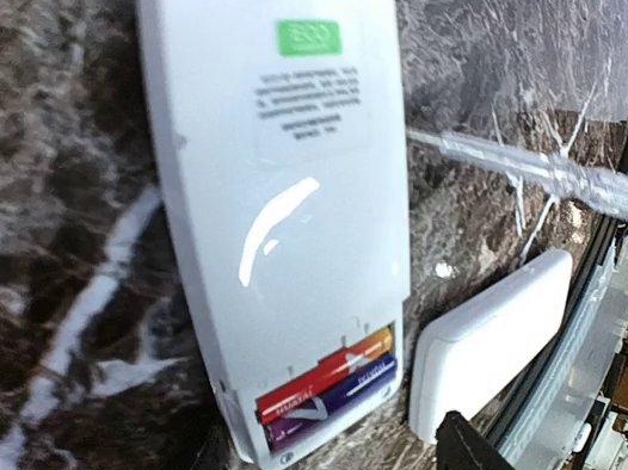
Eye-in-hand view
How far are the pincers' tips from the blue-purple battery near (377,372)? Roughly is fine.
2 cm.
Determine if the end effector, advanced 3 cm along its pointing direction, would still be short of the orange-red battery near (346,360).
Nope.
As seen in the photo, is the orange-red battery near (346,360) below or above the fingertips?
Above.
